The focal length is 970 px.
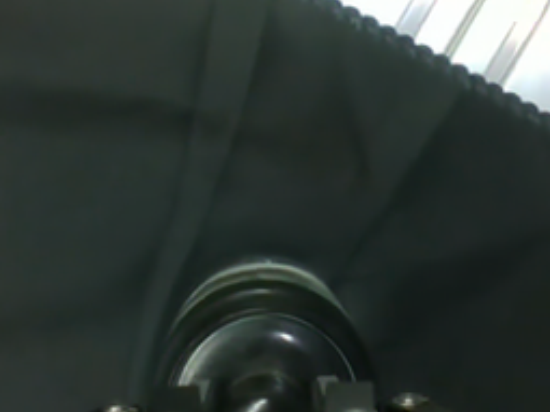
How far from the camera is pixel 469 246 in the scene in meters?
0.382

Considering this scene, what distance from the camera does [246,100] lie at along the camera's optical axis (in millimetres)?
373

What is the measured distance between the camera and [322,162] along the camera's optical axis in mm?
377

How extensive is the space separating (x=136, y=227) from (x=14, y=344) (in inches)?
2.52

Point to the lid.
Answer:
[257,328]

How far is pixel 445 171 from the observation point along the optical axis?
1.243ft

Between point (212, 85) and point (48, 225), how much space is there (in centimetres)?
8.2

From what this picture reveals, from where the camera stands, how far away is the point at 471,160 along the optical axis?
37.9 centimetres

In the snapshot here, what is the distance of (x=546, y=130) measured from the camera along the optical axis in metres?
0.380

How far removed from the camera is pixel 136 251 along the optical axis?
37.7 centimetres

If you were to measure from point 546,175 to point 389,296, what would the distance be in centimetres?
7.8

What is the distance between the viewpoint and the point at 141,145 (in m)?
0.374

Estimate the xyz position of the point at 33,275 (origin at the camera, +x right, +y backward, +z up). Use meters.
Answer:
(-0.092, -0.377, -0.026)

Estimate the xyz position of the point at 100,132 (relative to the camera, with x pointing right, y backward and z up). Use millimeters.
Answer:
(-67, -373, 28)

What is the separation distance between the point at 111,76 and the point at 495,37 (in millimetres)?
151
